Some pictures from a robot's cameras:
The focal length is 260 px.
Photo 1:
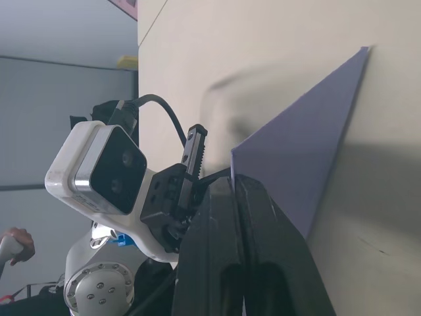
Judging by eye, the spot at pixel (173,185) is 17.1 cm from the camera.
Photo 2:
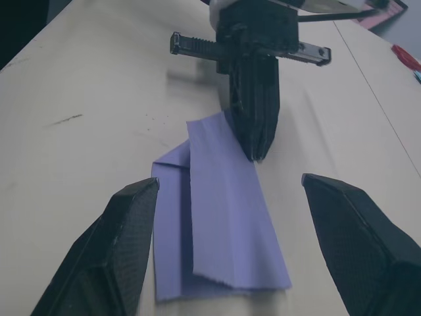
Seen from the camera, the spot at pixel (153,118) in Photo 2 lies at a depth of 17.7 cm.
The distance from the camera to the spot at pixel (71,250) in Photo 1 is 23.3 cm.
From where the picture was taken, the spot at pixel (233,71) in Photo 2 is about 18.6 cm away.
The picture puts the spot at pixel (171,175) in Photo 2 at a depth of 15.2 cm.
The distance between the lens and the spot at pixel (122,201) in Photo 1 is 14.5 cm.
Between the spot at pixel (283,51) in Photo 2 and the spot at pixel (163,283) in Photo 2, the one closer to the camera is the spot at pixel (163,283) in Photo 2.
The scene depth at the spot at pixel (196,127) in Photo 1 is 19.8 cm.
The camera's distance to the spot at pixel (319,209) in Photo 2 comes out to 9.0 cm.
